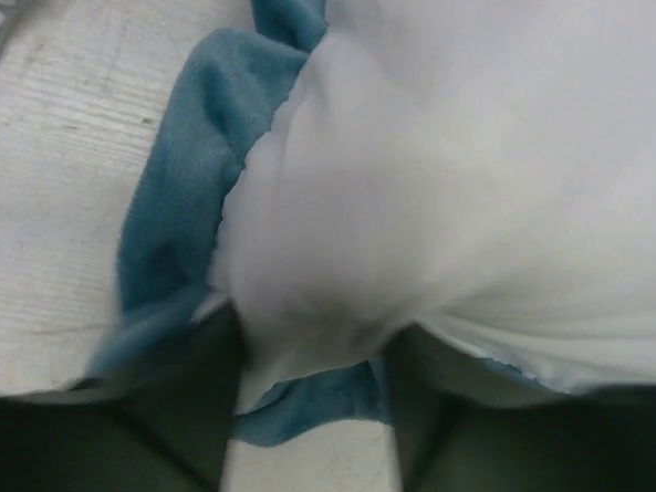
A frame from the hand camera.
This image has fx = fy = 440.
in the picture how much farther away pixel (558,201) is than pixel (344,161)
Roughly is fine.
2 cm.
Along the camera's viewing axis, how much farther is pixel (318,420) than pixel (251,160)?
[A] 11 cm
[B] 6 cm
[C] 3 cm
C
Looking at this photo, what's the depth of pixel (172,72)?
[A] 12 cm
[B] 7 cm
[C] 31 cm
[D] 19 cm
D
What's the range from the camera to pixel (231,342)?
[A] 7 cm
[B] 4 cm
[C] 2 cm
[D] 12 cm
D
